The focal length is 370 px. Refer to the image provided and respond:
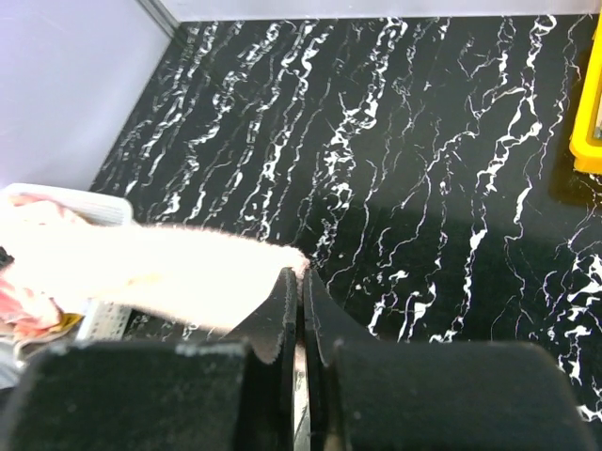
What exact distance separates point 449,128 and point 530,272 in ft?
0.708

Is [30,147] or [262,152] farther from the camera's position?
[30,147]

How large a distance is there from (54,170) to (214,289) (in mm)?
727

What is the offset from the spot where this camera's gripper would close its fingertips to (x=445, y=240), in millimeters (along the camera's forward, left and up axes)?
(304, -175, 6)

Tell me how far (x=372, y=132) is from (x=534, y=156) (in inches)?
8.40

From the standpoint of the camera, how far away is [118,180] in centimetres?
71.9

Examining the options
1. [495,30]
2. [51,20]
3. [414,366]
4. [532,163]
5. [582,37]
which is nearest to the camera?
[414,366]

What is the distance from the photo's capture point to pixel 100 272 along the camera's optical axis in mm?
218

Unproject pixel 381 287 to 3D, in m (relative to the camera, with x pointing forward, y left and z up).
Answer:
(0.462, -0.096, -0.072)

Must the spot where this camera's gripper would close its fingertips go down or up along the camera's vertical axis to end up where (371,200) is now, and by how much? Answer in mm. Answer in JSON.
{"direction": "up", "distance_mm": 59}

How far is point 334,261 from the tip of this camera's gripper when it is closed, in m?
0.351

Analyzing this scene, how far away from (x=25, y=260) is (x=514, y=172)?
498 mm

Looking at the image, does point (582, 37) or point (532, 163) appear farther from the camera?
point (582, 37)

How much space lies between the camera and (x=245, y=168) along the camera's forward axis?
0.611 m

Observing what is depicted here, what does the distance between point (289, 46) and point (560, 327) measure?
605 mm

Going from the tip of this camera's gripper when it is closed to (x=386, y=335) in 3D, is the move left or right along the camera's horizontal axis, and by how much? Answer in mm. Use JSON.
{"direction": "right", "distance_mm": 99}

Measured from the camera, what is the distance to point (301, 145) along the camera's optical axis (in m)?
0.585

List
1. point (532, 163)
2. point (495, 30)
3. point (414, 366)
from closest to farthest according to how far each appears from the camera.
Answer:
point (414, 366) → point (532, 163) → point (495, 30)

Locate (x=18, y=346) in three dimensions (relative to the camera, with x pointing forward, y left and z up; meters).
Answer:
(0.513, 0.403, -0.164)

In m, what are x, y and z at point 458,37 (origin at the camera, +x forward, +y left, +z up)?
(0.547, -0.230, 0.289)

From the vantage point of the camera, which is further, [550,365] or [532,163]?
[532,163]

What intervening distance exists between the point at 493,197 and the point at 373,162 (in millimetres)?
164

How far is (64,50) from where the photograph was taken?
26.96 inches

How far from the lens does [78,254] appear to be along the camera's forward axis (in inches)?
8.93

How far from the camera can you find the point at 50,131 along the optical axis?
70.3 cm

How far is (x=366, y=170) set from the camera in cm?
52.7

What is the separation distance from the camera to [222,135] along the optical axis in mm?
656
